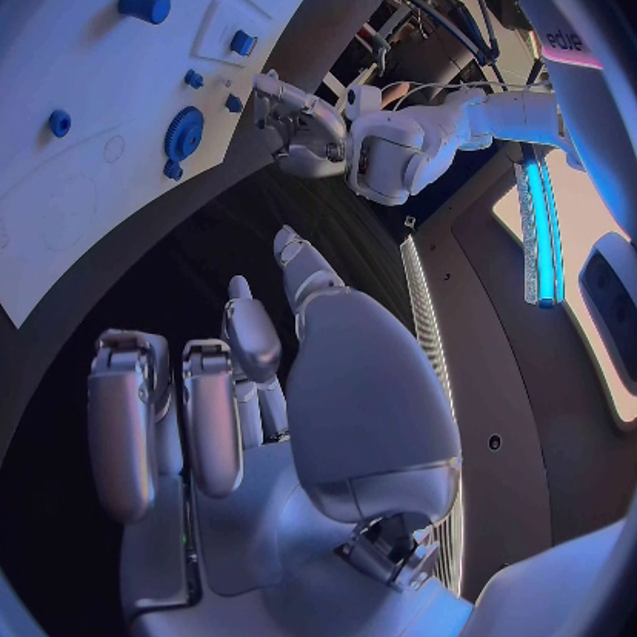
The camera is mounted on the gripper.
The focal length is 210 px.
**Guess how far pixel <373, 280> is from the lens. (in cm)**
168.8 cm

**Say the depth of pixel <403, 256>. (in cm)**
287.0 cm

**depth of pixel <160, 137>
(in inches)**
6.1 in

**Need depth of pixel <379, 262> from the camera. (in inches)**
80.5 in

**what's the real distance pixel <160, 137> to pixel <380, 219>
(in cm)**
298.5 cm

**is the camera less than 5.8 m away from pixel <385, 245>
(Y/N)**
Y

